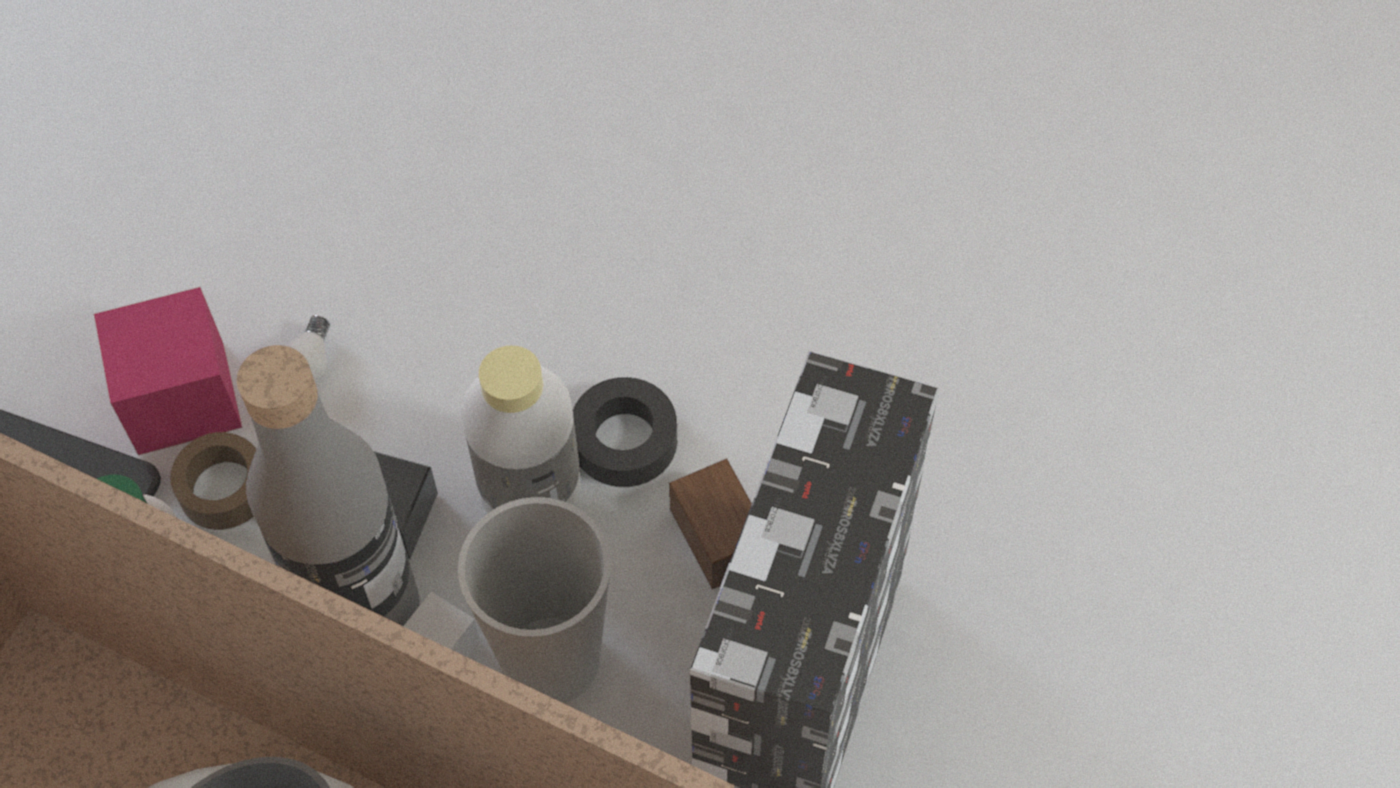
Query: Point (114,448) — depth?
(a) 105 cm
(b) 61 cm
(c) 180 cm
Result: (a) 105 cm
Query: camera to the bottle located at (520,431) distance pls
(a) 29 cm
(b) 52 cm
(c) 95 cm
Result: (c) 95 cm
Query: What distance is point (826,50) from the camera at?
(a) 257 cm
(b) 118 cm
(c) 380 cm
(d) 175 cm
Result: (b) 118 cm
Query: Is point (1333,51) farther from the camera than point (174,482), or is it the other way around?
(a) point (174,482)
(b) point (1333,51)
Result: (b) point (1333,51)
